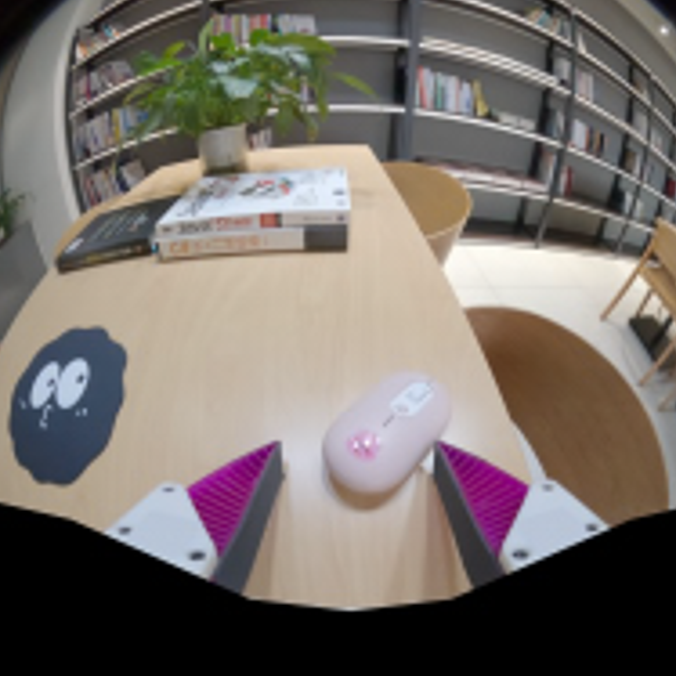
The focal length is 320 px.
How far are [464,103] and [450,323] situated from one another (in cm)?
185.4

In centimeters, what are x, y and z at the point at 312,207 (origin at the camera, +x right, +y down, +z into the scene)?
(-3.2, -16.0, 36.7)

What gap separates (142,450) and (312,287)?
0.774ft

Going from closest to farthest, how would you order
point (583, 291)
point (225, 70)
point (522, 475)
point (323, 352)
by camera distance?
point (522, 475) → point (323, 352) → point (225, 70) → point (583, 291)

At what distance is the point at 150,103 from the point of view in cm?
35.6

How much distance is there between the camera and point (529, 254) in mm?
1888

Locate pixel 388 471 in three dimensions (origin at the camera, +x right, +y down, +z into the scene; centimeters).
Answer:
(2.9, 7.9, 17.2)

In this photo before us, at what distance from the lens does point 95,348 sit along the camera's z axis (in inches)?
10.57

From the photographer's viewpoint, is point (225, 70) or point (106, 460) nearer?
point (106, 460)

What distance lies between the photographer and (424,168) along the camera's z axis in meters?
0.743

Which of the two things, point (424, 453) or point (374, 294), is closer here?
point (424, 453)

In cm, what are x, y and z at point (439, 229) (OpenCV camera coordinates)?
(24.1, -25.9, 70.0)

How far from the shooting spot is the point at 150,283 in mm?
350

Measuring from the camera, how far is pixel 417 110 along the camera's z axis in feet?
4.424

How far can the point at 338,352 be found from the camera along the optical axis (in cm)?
27.6

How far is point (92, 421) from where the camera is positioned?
0.691ft

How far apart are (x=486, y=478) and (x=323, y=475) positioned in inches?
4.59

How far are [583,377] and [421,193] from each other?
2.125 ft

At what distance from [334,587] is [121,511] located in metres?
0.160

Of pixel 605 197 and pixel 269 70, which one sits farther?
pixel 605 197

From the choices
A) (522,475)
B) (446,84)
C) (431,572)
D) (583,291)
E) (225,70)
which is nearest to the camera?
(431,572)

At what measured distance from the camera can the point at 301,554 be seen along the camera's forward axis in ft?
0.524

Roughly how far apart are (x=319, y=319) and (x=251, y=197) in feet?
0.762
